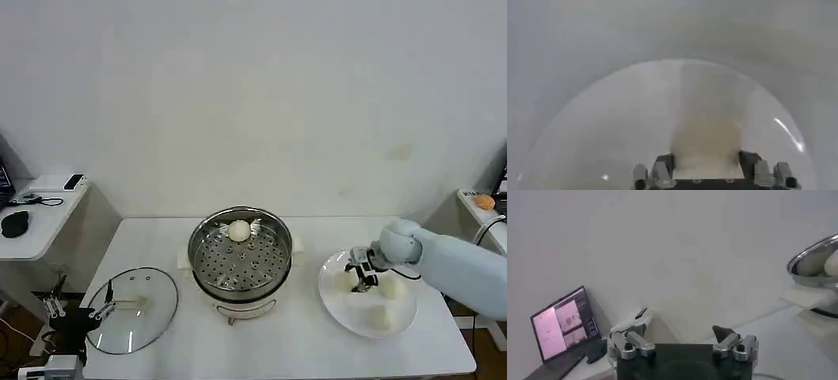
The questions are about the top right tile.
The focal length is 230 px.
[request] How far back from the lens is the plate located at [584, 133]?
A. 9.1 inches B. 56.6 inches C. 16.8 inches D. 30.8 inches
[reply] A. 9.1 inches
[request] What's the distance to the surface at [798, 163] from the camera position?
A. 17.9 inches B. 3.0 inches C. 9.8 inches D. 5.4 inches
[reply] C. 9.8 inches
[request] How far off is the surface at [798, 159] from whoever took this picture?
A. 5.1 inches B. 9.8 inches C. 2.7 inches
[reply] B. 9.8 inches
[request] As seen in the photo, which lies farther from the camera: the surface at [665, 0] or the surface at [568, 175]?
A. the surface at [568, 175] B. the surface at [665, 0]
[reply] B. the surface at [665, 0]
[request] Could you estimate how far the surface at [797, 46] is from the camera?
A. 5.5 inches B. 11.0 inches C. 2.8 inches D. 21.7 inches
[reply] B. 11.0 inches
[request] What is the Euclidean distance between the plate located at [584, 133] and the surface at [797, 46]?
A. 5.2 inches B. 2.5 inches C. 10.6 inches D. 1.2 inches
[reply] C. 10.6 inches
